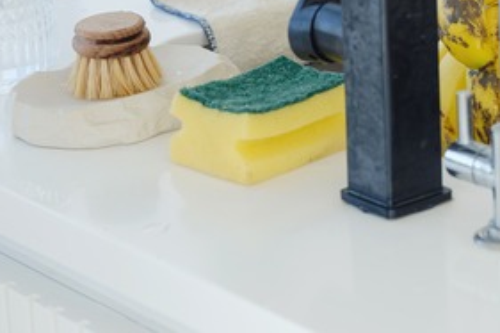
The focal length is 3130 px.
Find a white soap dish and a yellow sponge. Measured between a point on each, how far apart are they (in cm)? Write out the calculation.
White soap dish: at (109, 116), depth ~ 189.7 cm
Yellow sponge: at (260, 121), depth ~ 184.2 cm
Gap across the image ~ 9.8 cm
Depth gap = 189.7 - 184.2 = 5.5 cm
Distance = sqrt(gap across the image**2 + depth gap**2) = sqrt(9.8**2 + 5.5**2) = 11.2 cm
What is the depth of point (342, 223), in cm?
179.3
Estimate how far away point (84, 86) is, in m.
1.91
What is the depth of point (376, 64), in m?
1.78
